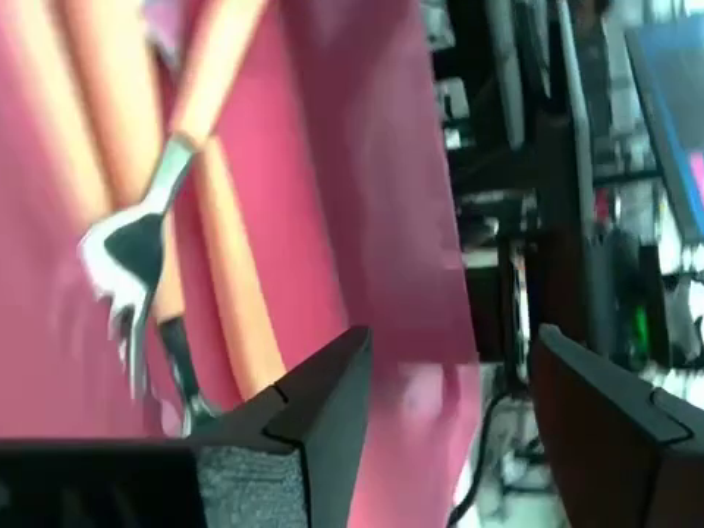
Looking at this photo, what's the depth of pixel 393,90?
0.229 meters
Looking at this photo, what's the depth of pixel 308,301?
0.232 meters
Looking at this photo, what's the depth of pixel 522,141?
0.603 meters
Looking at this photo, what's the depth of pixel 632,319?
0.213 meters
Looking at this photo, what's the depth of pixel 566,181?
0.609 meters
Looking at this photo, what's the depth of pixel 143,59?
0.143 meters
